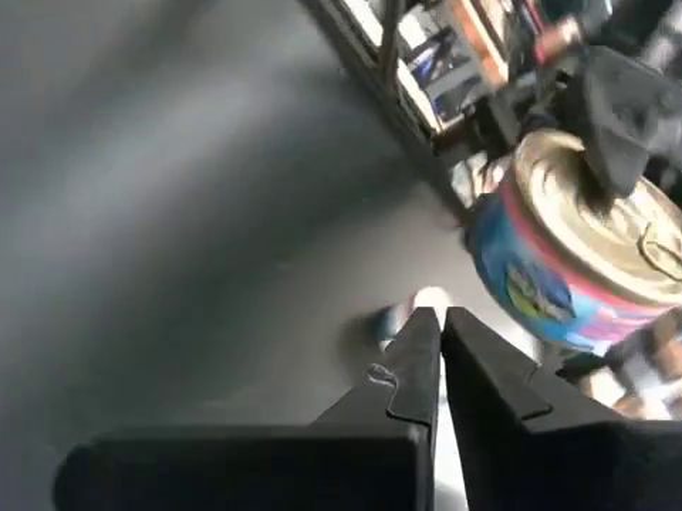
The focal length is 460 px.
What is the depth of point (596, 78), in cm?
21.8
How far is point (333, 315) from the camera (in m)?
0.384
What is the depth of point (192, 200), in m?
0.310
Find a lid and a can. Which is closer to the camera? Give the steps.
Lid: at (630, 236), depth ~ 17.6 cm
Can: at (588, 263), depth ~ 15.0 cm
Comparison: 15.0 < 17.6
Answer: can
